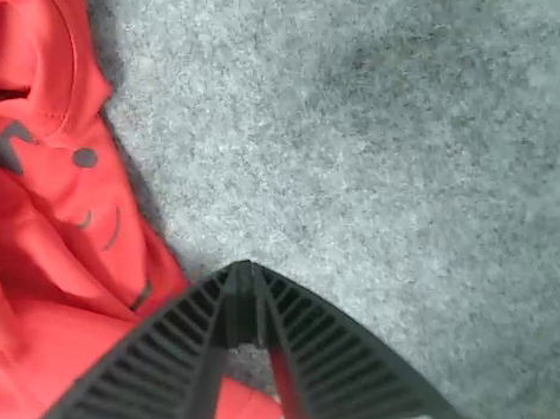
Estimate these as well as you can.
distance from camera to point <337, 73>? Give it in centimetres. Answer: Around 20.1 centimetres.
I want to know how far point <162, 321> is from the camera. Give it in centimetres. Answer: Its depth is about 10.7 centimetres.
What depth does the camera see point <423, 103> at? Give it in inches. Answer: Approximately 7.8 inches.
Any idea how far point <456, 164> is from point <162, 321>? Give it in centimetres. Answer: ~13.4 centimetres
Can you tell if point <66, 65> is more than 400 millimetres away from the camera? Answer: no
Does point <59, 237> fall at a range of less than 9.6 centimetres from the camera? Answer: no
